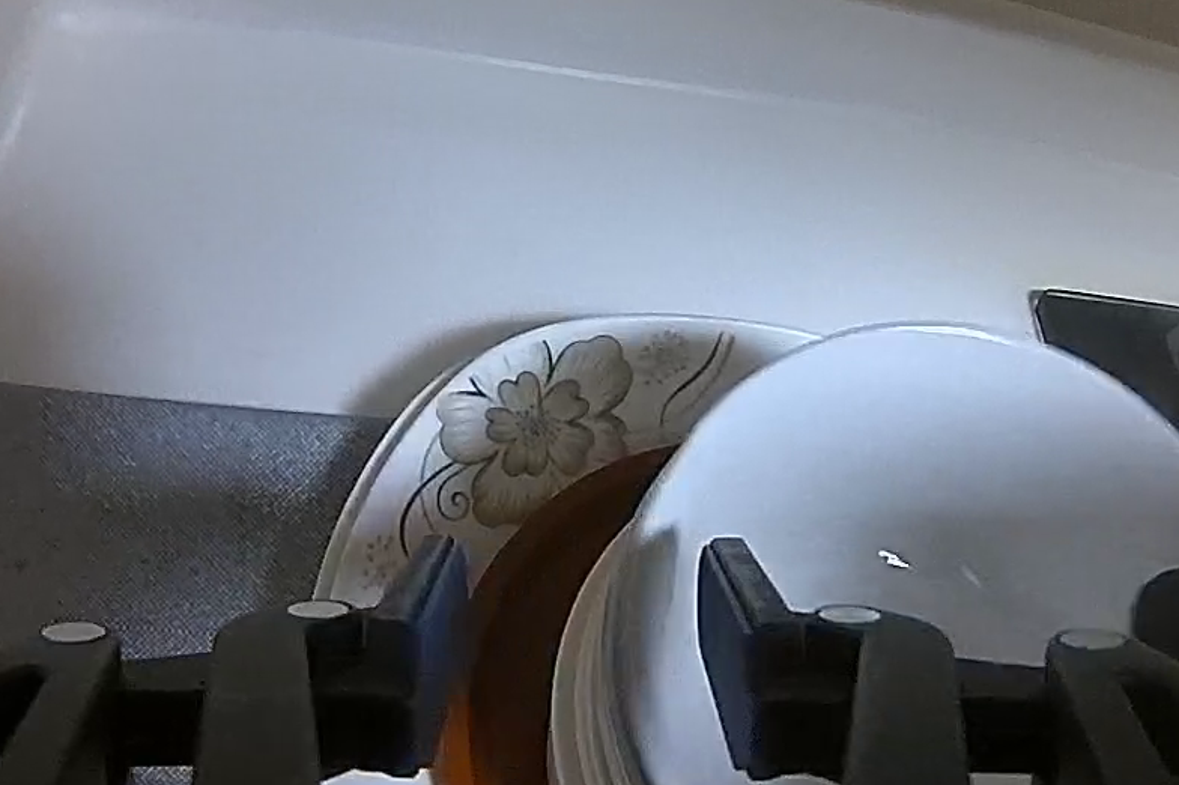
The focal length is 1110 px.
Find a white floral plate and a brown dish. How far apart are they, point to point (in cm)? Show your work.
White floral plate: at (570, 397), depth ≈ 26.7 cm
Brown dish: at (495, 736), depth ≈ 22.0 cm
Gap in the image plane ≈ 7.0 cm
Depth gap = 26.7 - 22.0 = 4.7 cm
Straight-line distance = √(gap in the image plane² + depth gap²) = √(7.0² + 4.7²) = 8.4 cm
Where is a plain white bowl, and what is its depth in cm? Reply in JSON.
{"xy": [979, 484], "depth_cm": 17.8}
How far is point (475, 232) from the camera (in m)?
0.333
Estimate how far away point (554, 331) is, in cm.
26.9
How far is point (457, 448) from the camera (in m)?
0.250
